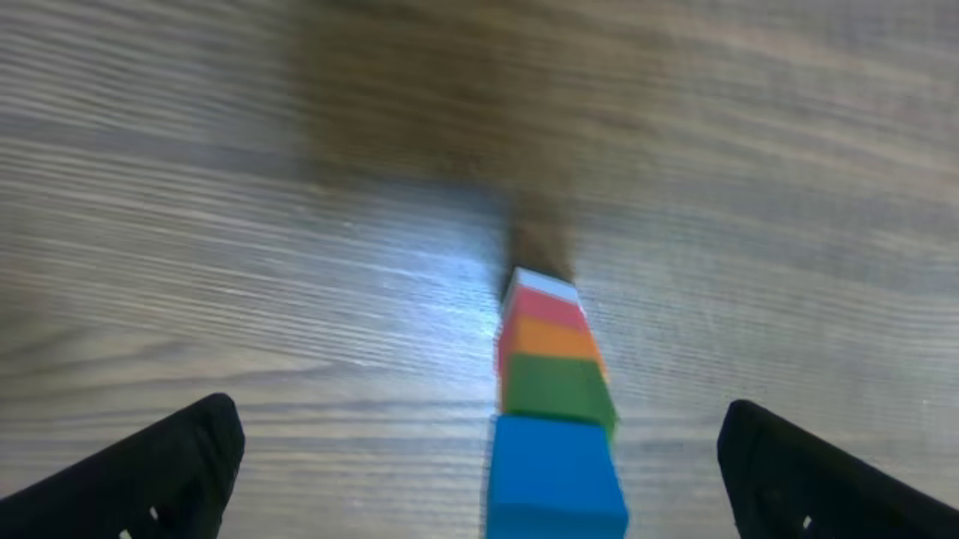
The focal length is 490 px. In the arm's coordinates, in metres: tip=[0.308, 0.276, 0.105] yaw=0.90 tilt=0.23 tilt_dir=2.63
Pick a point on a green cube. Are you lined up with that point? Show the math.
Green cube: pixel (555, 390)
Going straight down, the gripper lands at: (491, 275)
Gap right in the picture ≈ 0.019 m
Gap up in the picture ≈ -0.006 m
Picture right, in the arm's axes = (cos(yaw), sin(yaw)) = (cos(0.90), sin(0.90)) = (0.622, 0.783)
Picture up, in the arm's axes = (-sin(yaw), cos(yaw)) = (-0.783, 0.622)
Move = gap right × picture right + gap up × picture up = 0.019 × (0.622, 0.783) + (-0.006) × (-0.783, 0.622) = (0.017, 0.011) m
New position = tip + move = (0.308, 0.276) + (0.017, 0.011) = (0.325, 0.287) m
Length of the move = √(0.017² + 0.011²) = 0.02025 m
Lined up (within 0.02 m)? 0.02025 ≥ 0.02, so no
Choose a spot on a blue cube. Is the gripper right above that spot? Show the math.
Blue cube: pixel (555, 493)
Going straight down, the gripper lands at: (491, 275)
Gap right in the picture ≈ 0.016 m
Gap up in the picture ≈ -0.012 m
Picture right, in the arm's axes = (cos(yaw), sin(yaw)) = (cos(0.90), sin(0.90)) = (0.622, 0.783)
Picture up, in the arm's axes = (-sin(yaw), cos(yaw)) = (-0.783, 0.622)
Move = gap right × picture right + gap up × picture up = 0.016 × (0.622, 0.783) + (-0.012) × (-0.783, 0.622) = (0.019, 0.005) m
New position = tip + move = (0.308, 0.276) + (0.019, 0.005) = (0.327, 0.281) m
Length of the move = √(0.019² + 0.005²) = 0.01965 m
Lined up (within 0.02 m)? 0.01965 < 0.02, so yes
